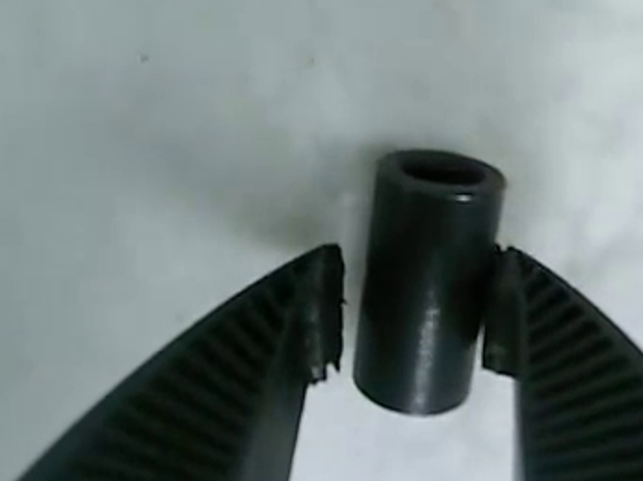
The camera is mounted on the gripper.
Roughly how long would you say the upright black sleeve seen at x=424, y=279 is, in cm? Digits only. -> 4.0
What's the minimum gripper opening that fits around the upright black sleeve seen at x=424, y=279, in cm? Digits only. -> 1.9
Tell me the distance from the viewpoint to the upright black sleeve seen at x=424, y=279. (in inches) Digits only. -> 4.6
